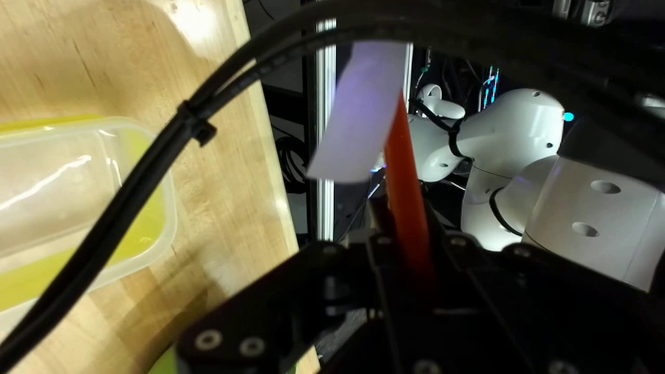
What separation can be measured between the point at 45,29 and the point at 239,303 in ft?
0.887

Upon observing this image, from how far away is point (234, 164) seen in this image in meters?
0.403

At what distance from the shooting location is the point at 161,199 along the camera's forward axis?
0.296 meters

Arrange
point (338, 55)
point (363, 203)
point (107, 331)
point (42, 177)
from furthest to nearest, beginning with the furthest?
point (363, 203)
point (338, 55)
point (107, 331)
point (42, 177)

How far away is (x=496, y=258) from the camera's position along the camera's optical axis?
12.6 cm

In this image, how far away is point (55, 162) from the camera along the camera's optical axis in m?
0.283

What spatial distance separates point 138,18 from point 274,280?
0.281 metres

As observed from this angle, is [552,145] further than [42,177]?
Yes

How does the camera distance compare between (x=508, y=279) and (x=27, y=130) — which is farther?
(x=27, y=130)

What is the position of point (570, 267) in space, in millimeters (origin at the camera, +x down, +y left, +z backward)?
(24, -70, -113)

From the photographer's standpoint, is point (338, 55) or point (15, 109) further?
point (338, 55)

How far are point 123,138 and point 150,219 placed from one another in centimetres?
6.8

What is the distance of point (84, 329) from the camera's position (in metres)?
0.340

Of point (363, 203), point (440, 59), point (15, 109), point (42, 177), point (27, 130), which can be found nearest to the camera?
point (27, 130)

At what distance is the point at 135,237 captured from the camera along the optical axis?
309mm

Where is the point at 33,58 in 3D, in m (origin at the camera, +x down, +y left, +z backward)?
(-0.086, 0.201, -0.256)

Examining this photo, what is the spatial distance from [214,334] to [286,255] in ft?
1.425

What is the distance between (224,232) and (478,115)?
446mm

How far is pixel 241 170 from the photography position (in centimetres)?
41.2

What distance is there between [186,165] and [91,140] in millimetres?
84

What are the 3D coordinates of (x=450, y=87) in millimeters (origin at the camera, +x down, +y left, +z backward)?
(-300, -352, -1146)

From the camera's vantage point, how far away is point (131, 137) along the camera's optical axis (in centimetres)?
27.7

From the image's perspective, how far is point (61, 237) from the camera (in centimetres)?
30.0
